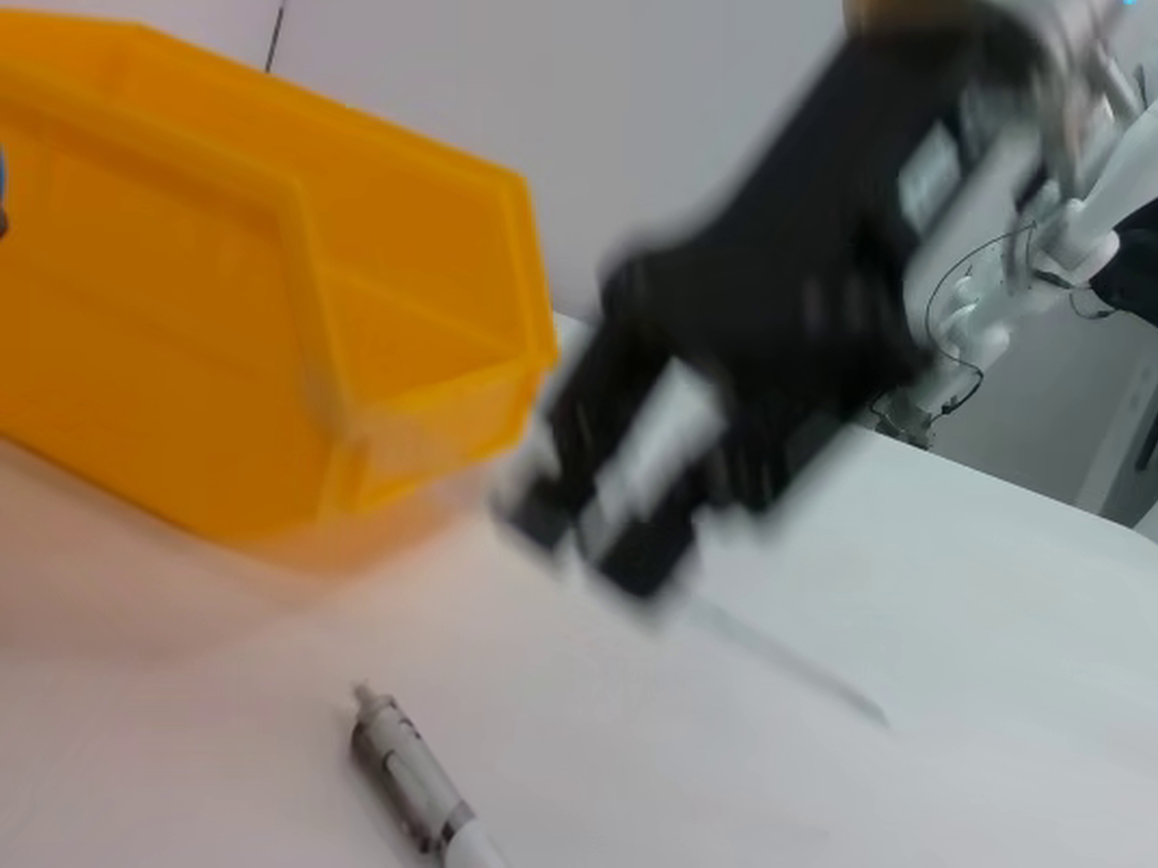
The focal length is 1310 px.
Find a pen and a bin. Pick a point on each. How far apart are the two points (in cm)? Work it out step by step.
Pen: at (413, 778), depth ~ 30.8 cm
Bin: at (240, 340), depth ~ 37.3 cm
Gap in the image plane ~ 12.0 cm
Depth gap = 37.3 - 30.8 = 6.5 cm
Straight-line distance = sqrt(gap in the image plane**2 + depth gap**2) = sqrt(12.0**2 + 6.5**2) = 13.6 cm
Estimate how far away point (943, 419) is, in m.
2.24
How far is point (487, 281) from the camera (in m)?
0.48
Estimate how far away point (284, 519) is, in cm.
38.2
